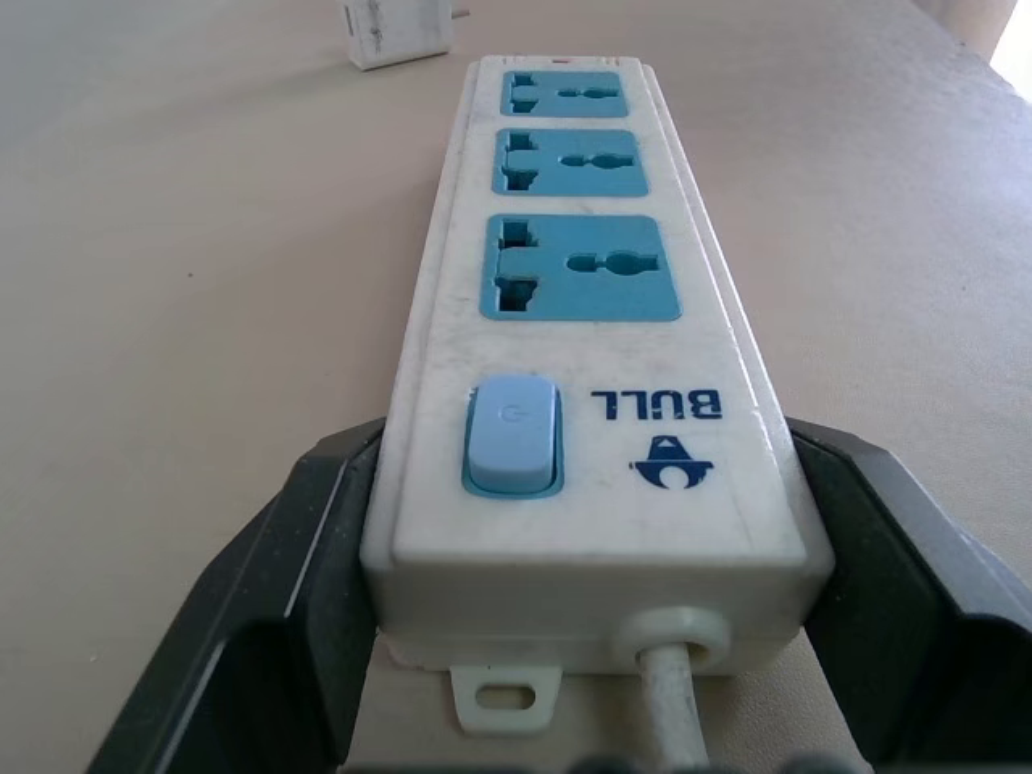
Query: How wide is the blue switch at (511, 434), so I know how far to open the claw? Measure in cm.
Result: 1.2 centimetres
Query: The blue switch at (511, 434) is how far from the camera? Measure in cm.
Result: 7.9 centimetres
